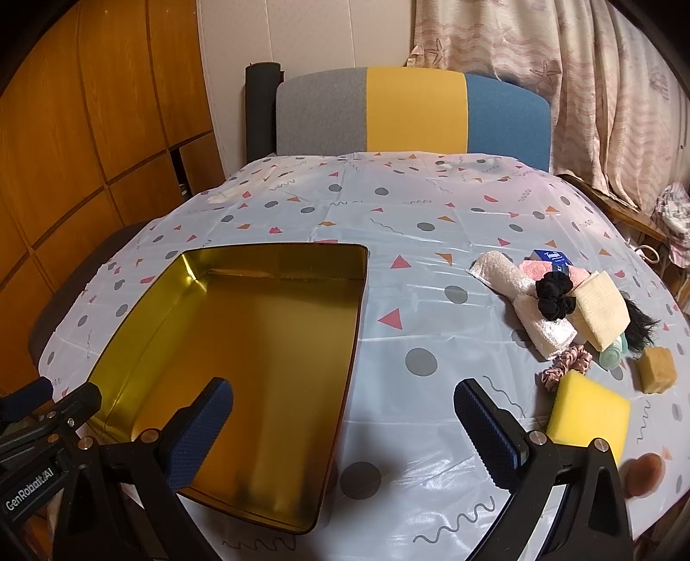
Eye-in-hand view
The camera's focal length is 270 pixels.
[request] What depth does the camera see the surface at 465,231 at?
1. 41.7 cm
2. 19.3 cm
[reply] 1. 41.7 cm
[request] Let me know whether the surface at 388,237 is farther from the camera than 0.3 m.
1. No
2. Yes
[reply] 2. Yes
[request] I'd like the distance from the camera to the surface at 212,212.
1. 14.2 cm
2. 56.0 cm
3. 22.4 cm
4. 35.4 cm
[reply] 2. 56.0 cm
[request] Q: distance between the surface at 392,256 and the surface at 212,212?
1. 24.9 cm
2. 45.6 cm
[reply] 2. 45.6 cm
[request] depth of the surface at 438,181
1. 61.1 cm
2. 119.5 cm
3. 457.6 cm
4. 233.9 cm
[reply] 1. 61.1 cm
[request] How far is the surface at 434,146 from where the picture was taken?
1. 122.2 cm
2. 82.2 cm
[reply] 2. 82.2 cm
